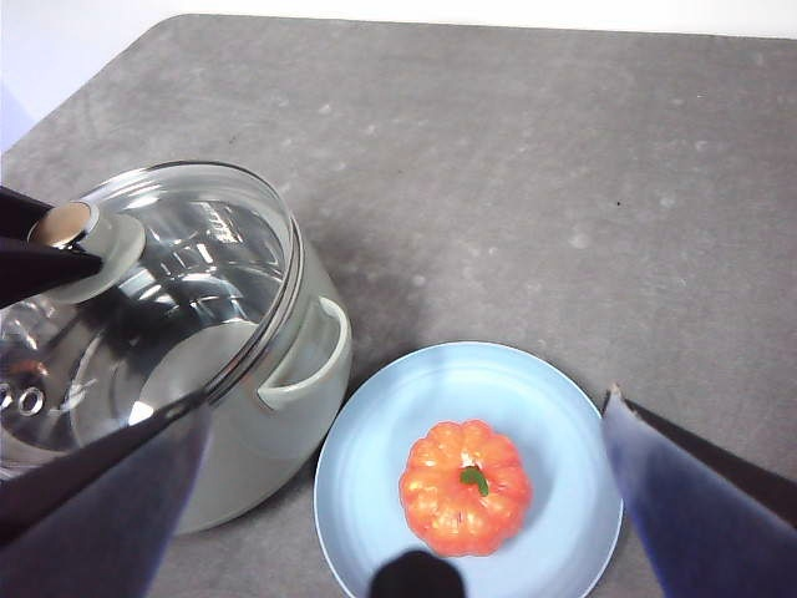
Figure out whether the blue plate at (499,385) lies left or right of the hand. right
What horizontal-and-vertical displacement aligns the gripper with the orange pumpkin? right by 3.3 cm / down by 14.9 cm
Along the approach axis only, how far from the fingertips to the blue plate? 25.0 cm
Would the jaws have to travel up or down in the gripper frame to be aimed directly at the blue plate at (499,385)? down
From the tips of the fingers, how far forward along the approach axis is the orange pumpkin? 15.0 cm
